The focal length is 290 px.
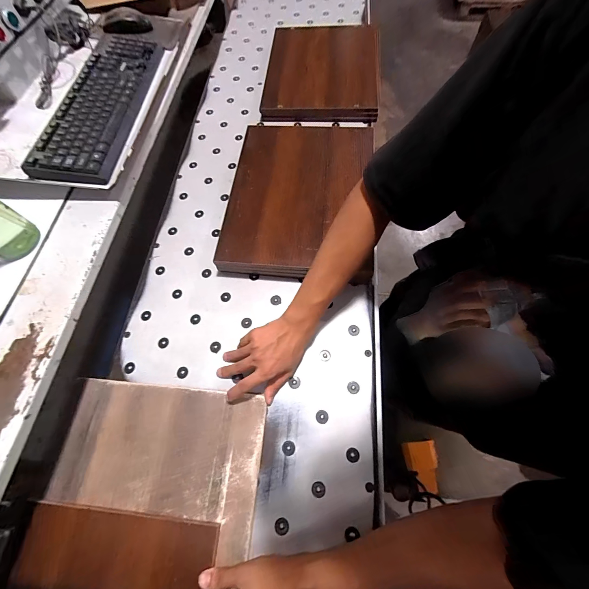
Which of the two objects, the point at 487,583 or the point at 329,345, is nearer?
the point at 487,583

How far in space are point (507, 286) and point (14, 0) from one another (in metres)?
0.94

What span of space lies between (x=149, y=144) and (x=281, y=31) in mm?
595

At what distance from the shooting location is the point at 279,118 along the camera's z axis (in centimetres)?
74.5

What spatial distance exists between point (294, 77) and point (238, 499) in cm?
99.5

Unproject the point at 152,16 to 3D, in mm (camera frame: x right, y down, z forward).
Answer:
(-353, -692, 714)

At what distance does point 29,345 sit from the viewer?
0.41m

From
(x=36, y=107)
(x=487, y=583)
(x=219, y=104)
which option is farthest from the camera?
(x=219, y=104)

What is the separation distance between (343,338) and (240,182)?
39.6 cm

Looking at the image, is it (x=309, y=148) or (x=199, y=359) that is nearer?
(x=199, y=359)

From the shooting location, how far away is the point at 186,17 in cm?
73.6

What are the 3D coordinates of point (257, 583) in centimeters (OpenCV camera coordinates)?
(-4.5, 35.6, 35.4)

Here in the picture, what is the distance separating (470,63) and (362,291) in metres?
0.37

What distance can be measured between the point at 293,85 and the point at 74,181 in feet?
2.09

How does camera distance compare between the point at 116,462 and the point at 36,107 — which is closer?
the point at 116,462

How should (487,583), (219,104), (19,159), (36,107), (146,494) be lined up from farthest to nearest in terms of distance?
1. (219,104)
2. (36,107)
3. (19,159)
4. (146,494)
5. (487,583)

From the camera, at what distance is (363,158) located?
0.62 metres

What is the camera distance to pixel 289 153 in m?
0.65

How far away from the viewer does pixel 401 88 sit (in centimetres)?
190.3

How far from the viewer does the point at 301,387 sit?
0.49 meters

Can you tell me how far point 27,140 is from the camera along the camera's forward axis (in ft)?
1.72

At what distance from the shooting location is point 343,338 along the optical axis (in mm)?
524

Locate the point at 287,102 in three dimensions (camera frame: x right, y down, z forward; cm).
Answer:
(-2.1, -56.0, 83.6)
